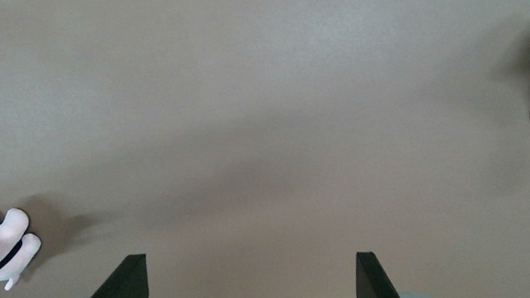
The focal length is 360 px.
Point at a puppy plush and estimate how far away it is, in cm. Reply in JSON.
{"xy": [5, 247], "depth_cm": 59.2}
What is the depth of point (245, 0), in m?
0.579
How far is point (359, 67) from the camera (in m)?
0.592
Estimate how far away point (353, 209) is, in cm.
63.5
